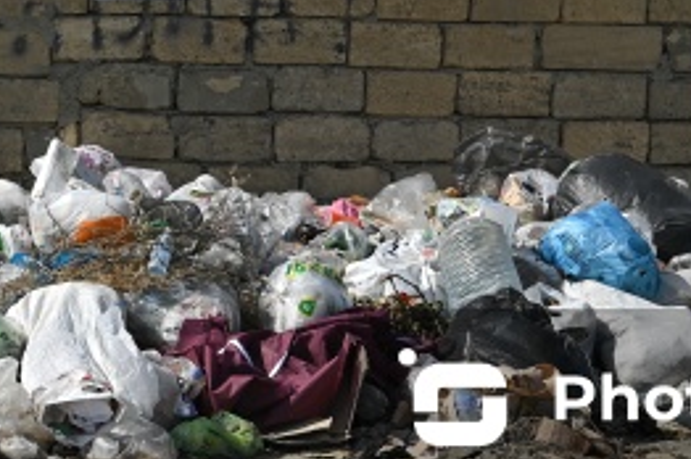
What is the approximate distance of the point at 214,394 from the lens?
359 inches

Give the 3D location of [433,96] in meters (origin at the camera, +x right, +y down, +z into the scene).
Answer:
(0.44, -0.66, 12.06)

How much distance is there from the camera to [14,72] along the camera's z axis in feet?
38.4

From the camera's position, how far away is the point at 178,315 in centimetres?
958

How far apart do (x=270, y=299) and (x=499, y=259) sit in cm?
97

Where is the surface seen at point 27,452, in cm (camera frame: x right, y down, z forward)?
(-115, 81, 874)

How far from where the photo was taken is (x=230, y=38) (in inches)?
466

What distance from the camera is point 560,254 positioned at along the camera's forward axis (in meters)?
10.5

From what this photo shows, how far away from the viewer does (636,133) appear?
12.3 metres

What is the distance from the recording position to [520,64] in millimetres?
12137

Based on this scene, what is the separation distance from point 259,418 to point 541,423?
1068 millimetres

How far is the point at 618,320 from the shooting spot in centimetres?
986

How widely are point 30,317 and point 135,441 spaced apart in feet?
2.83

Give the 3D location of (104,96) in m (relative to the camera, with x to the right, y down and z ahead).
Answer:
(-1.18, -0.65, 11.76)

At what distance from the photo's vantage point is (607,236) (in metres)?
10.4

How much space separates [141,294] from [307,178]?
2.43 metres

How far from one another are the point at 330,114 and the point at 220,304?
251 centimetres

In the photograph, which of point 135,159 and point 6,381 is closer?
point 6,381

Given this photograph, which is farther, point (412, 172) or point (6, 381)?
point (412, 172)

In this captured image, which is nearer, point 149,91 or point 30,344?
point 30,344

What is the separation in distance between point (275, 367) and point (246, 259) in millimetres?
1053
